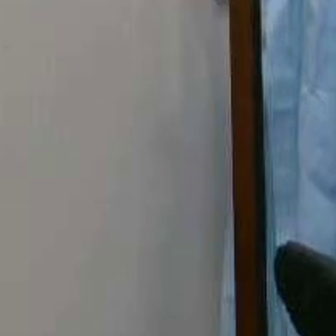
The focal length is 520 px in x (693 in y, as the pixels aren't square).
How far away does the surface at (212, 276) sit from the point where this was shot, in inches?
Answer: 38.3 inches.
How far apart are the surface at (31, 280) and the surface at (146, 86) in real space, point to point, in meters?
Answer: 0.325 meters.
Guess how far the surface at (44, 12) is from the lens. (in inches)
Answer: 29.5 inches.
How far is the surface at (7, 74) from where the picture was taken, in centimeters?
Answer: 69.0 centimeters.
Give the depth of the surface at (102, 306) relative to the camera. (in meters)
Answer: 0.776 meters.
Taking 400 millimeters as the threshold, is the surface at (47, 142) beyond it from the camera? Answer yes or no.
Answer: Yes.
